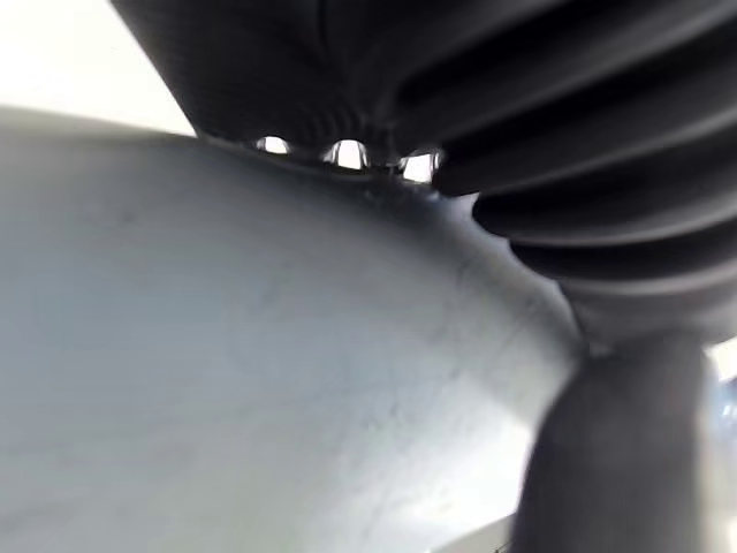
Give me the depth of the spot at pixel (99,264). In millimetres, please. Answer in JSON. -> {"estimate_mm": 72}
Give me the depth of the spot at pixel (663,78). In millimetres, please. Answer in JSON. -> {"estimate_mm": 38}
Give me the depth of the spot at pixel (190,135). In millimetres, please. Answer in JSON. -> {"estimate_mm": 68}
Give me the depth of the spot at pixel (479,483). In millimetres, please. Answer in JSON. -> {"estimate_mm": 67}
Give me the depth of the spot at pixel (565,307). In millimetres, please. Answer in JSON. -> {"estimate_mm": 73}
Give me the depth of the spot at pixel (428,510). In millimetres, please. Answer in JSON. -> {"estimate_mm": 64}
